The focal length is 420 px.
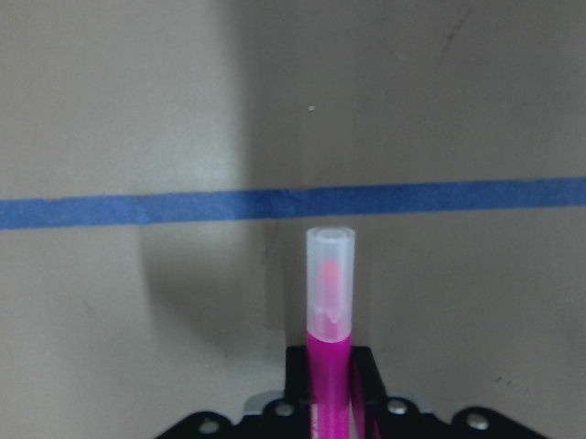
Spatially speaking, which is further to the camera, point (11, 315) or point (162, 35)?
point (11, 315)

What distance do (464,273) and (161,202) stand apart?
4.22 inches

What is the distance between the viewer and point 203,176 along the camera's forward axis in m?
0.137

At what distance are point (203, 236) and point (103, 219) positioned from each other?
0.033 m

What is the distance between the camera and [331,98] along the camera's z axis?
132 millimetres

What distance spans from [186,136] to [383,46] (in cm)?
6.6

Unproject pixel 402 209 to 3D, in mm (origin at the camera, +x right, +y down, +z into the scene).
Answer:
(36, -4, 143)

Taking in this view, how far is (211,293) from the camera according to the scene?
0.486ft

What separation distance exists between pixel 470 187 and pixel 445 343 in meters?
0.059

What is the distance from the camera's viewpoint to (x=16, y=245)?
0.461ft

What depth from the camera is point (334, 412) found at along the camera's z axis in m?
0.112

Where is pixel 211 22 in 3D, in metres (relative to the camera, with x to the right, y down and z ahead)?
(-0.025, -0.058, 0.125)

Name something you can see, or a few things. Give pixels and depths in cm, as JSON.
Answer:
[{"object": "pen", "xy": [329, 315], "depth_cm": 14.0}]

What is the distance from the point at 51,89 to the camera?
12.8 cm

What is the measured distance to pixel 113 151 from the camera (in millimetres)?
133

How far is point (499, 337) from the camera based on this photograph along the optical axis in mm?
158

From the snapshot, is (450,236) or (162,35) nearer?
(162,35)
